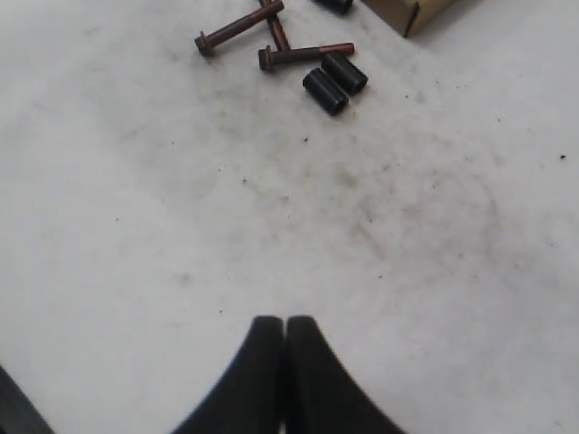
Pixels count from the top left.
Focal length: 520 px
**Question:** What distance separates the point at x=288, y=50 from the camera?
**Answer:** 0.400 metres.

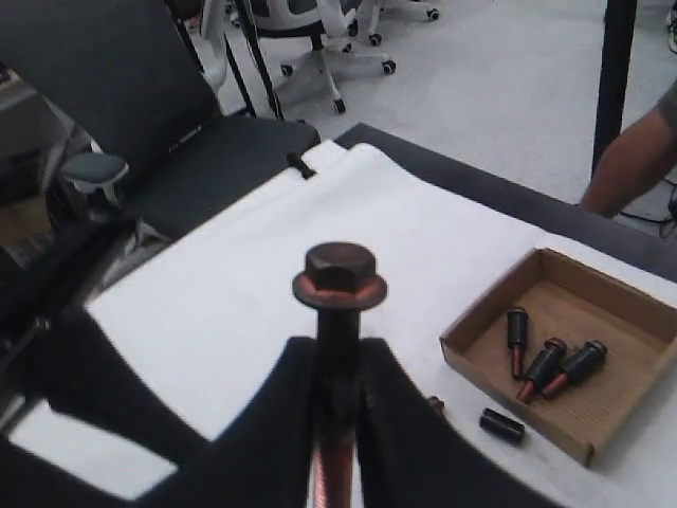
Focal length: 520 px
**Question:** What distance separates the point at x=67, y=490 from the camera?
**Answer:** 0.155 metres.

